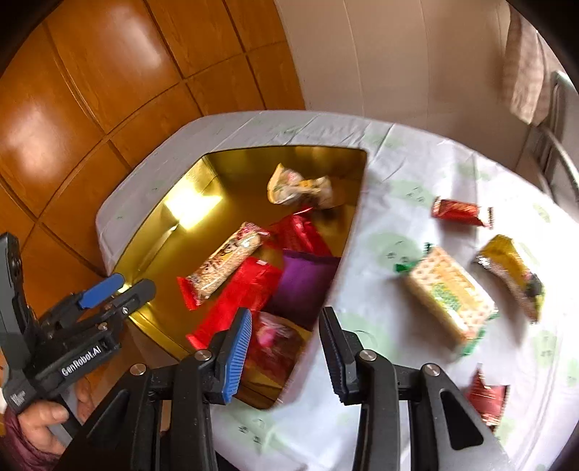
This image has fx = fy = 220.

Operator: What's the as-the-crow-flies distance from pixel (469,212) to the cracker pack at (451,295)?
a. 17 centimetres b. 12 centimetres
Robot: b. 12 centimetres
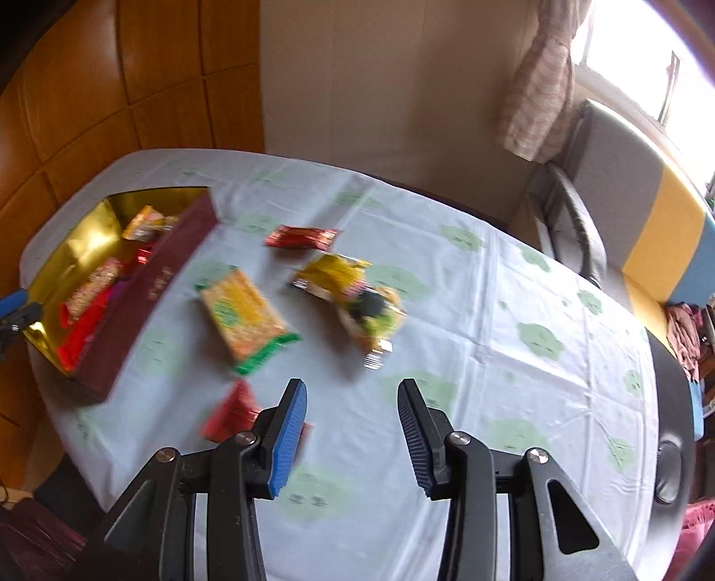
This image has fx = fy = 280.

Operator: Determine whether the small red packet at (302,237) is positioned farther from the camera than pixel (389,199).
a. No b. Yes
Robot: a. No
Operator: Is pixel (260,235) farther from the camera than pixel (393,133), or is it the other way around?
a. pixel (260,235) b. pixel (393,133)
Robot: b. pixel (393,133)
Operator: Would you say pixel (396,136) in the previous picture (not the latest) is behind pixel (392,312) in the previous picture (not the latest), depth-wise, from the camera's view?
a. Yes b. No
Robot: a. Yes
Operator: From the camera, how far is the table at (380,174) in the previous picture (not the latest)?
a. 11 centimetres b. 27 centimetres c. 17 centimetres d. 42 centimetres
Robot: b. 27 centimetres
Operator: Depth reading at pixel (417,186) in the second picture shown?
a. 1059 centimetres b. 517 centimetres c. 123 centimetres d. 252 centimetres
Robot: c. 123 centimetres
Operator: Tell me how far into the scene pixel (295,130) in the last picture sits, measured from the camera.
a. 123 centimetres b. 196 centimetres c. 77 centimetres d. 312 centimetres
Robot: a. 123 centimetres
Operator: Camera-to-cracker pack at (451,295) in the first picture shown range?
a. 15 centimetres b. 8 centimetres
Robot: a. 15 centimetres
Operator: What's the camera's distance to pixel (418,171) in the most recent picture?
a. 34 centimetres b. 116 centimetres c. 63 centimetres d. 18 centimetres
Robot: b. 116 centimetres
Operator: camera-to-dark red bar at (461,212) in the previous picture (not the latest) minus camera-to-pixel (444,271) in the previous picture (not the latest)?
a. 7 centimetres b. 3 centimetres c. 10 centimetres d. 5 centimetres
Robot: b. 3 centimetres
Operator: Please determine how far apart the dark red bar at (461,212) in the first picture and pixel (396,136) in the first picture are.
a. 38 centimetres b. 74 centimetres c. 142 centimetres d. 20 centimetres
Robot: d. 20 centimetres
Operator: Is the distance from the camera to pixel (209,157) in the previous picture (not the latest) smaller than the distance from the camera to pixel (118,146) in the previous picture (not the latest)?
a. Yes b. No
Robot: a. Yes
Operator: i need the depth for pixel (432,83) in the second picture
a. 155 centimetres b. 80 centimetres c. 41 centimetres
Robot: b. 80 centimetres
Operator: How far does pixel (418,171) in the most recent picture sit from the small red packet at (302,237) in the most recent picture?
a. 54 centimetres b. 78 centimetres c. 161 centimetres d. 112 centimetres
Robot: d. 112 centimetres
